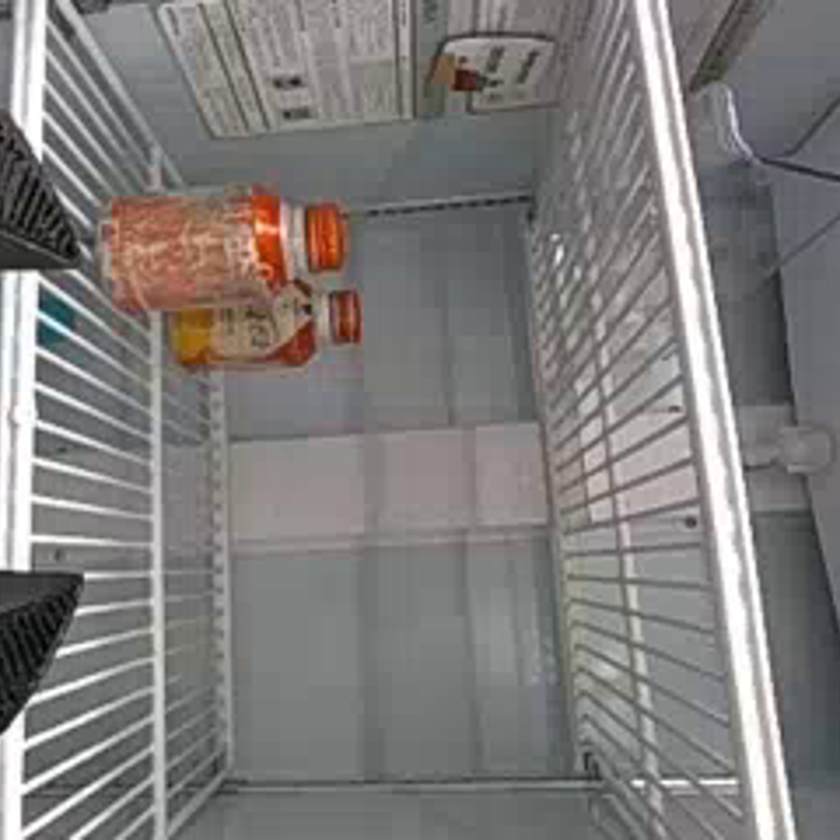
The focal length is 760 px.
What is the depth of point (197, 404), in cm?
66.4
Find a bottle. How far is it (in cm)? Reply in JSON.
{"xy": [201, 250], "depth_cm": 39.8}
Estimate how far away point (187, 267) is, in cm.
40.2
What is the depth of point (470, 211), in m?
0.68
